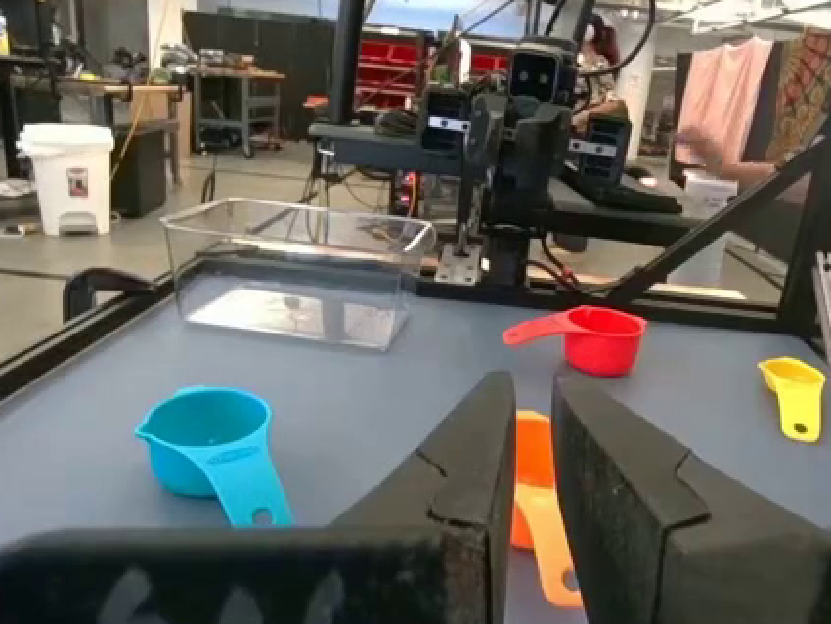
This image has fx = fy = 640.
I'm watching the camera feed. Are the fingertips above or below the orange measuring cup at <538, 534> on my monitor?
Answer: above
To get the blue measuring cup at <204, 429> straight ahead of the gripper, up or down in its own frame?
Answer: down
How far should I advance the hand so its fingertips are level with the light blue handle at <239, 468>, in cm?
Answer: 19.3cm
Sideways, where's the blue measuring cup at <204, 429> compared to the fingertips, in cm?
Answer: 18.8cm to the left
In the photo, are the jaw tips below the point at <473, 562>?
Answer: no
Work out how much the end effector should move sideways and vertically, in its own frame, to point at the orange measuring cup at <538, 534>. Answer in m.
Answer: 0.022m to the right, then 0.185m down
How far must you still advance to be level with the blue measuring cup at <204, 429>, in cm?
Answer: 25.6cm
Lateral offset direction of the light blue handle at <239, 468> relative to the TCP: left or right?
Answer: left
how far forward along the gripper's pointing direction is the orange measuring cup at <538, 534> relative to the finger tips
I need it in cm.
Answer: 17.7cm
